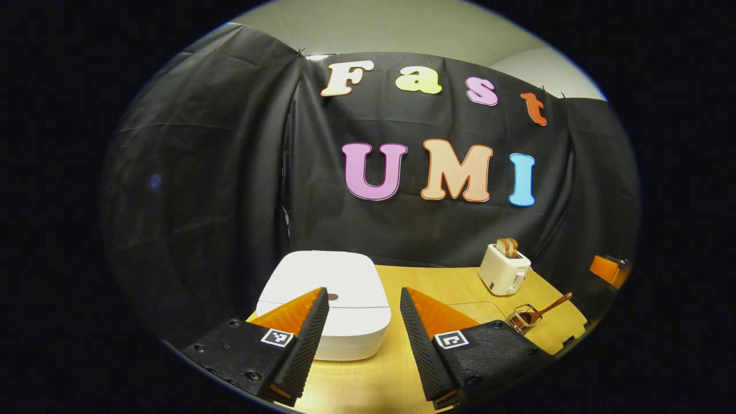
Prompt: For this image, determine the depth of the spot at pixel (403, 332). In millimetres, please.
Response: 357 millimetres from the camera.

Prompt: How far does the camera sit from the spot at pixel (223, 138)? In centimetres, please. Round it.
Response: Around 45 centimetres.

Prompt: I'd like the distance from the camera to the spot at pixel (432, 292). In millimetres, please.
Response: Roughly 540 millimetres.

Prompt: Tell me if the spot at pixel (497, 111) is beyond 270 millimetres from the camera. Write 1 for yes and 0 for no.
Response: 1

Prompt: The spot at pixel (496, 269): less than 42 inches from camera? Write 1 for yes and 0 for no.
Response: 1

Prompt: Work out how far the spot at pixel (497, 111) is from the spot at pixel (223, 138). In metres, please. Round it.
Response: Approximately 1.15 metres.

